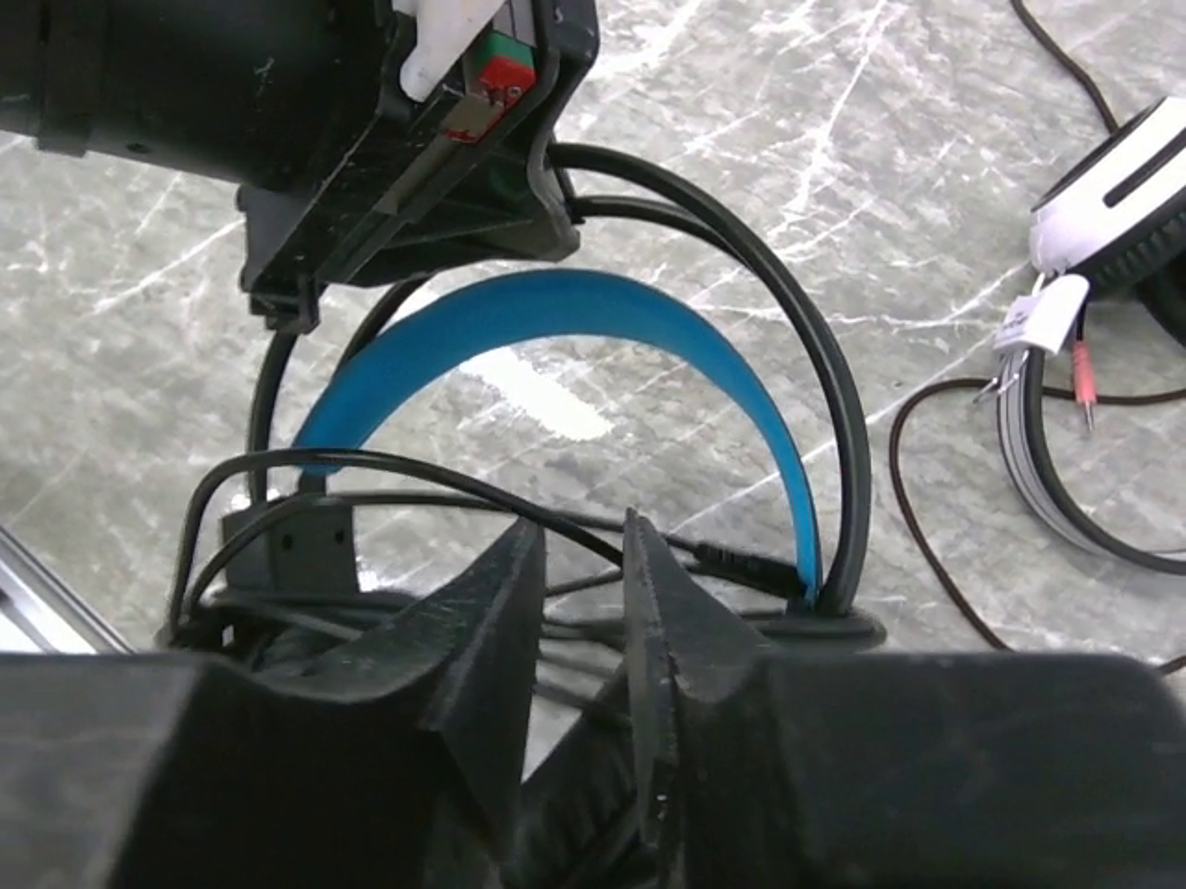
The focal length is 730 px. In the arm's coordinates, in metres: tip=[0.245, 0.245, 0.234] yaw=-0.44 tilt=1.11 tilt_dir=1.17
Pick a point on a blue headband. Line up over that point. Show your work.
Blue headband: at (556, 306)
Spot straight below the gripper: (639, 579)
Error right in the picture ≈ -0.013 m
Error up in the picture ≈ 0.068 m
Picture right, in the arm's axes = (cos(yaw), sin(yaw)) = (cos(-0.44), sin(-0.44)) = (0.905, -0.426)
Picture up, in the arm's axes = (-sin(yaw), cos(yaw)) = (0.426, 0.905)
Move = error right · picture right + error up · picture up = -0.013 · (0.905, -0.426) + 0.068 · (0.426, 0.905) = (0.017, 0.067) m
New position = tip + move = (0.245, 0.245) + (0.017, 0.067) = (0.262, 0.312) m
Length of the move = √(0.017² + 0.067²) = 0.069 m
Lined up before moving (within 0.02 m)? 0.069 ≥ 0.02, so no
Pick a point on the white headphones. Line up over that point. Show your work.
White headphones: at (1122, 176)
Spot straight below the gripper: (639, 579)
Error right in the picture ≈ 0.211 m
Error up in the picture ≈ 0.164 m
Picture right, in the arm's axes = (cos(yaw), sin(yaw)) = (cos(-0.44), sin(-0.44)) = (0.905, -0.426)
Picture up, in the arm's axes = (-sin(yaw), cos(yaw)) = (0.426, 0.905)
Move = error right · picture right + error up · picture up = 0.211 · (0.905, -0.426) + 0.164 · (0.426, 0.905) = (0.261, 0.059) m
New position = tip + move = (0.245, 0.245) + (0.261, 0.059) = (0.506, 0.304) m
Length of the move = √(0.261² + 0.059²) = 0.268 m
Lined up before moving (within 0.02 m)? 0.268 ≥ 0.02, so no
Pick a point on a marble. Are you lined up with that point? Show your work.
Marble: at (927, 499)
Spot straight below the gripper: (639, 579)
Error right in the picture ≈ 0.146 m
Error up in the picture ≈ 0.040 m
Picture right, in the arm's axes = (cos(yaw), sin(yaw)) = (cos(-0.44), sin(-0.44)) = (0.905, -0.426)
Picture up, in the arm's axes = (-sin(yaw), cos(yaw)) = (0.426, 0.905)
Move = error right · picture right + error up · picture up = 0.146 · (0.905, -0.426) + 0.040 · (0.426, 0.905) = (0.149, -0.026) m
New position = tip + move = (0.245, 0.245) + (0.149, -0.026) = (0.394, 0.219) m
Length of the move = √(0.149² + (-0.026)²) = 0.151 m
Lined up (within 0.02 m)? 0.151 ≥ 0.02, so no
